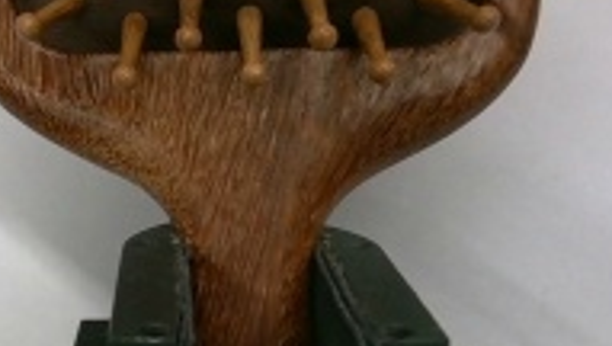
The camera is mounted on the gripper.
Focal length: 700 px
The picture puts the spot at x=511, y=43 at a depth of 3.6 inches.
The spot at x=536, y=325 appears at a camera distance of 5.6 inches.
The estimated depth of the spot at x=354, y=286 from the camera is 3.1 inches.
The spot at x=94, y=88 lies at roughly 3.1 inches from the camera.
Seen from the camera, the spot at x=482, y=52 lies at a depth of 3.5 inches.
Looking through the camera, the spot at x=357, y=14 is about 3.4 inches away.
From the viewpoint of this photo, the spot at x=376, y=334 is 2.7 inches away.
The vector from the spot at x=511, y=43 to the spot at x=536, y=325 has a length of 2.8 inches.
